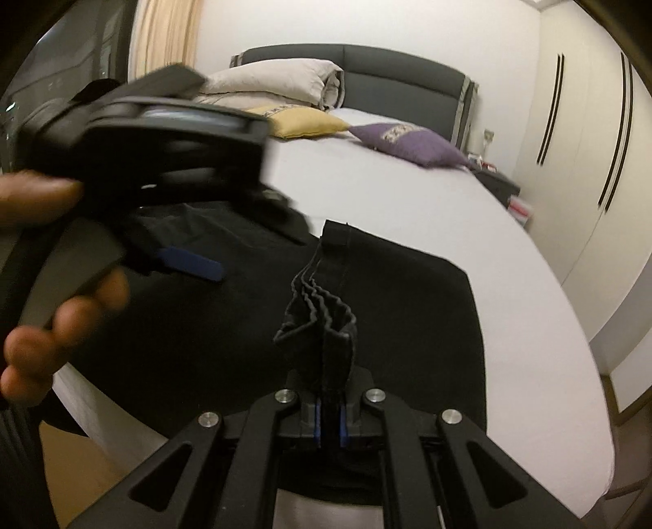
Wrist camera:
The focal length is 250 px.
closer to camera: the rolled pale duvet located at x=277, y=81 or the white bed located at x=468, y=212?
white bed
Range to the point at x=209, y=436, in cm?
5.9
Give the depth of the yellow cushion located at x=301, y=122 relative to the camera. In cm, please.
90.1
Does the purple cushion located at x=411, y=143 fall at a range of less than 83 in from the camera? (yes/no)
Yes.
